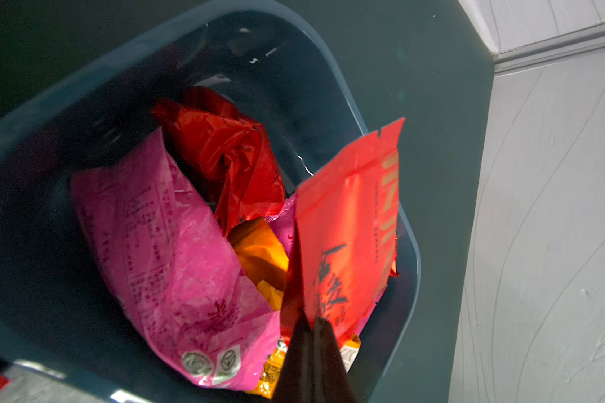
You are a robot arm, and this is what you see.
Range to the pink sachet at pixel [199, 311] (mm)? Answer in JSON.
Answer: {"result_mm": 108}
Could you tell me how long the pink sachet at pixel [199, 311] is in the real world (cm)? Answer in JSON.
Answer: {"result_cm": 11.6}
